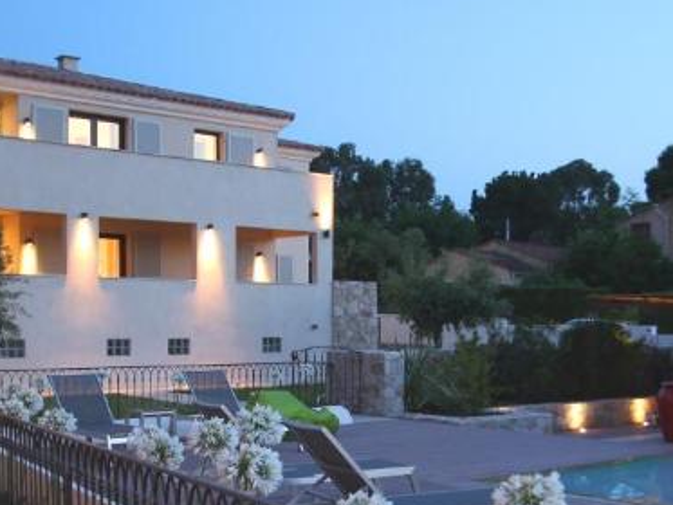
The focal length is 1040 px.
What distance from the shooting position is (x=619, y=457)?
1158cm

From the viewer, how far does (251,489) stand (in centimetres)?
570

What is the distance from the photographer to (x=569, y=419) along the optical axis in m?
17.5

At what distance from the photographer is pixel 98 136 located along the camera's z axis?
24424 mm

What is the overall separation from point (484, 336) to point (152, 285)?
23.9 feet

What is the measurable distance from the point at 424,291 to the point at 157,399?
6808mm

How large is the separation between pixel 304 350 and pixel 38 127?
758 cm

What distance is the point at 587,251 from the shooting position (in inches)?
1642

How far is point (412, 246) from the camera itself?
106 ft

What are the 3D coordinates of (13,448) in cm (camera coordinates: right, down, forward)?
(-196, 120, 631)

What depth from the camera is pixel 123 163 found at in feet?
72.7

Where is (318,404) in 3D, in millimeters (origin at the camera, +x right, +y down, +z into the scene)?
(-281, 2494, 16677)

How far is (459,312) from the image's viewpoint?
21.4 m

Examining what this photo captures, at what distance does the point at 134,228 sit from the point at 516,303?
34.2 ft

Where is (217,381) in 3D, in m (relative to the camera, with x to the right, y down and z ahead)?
(-2.21, 2.44, 19.32)

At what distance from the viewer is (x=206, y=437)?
243 inches
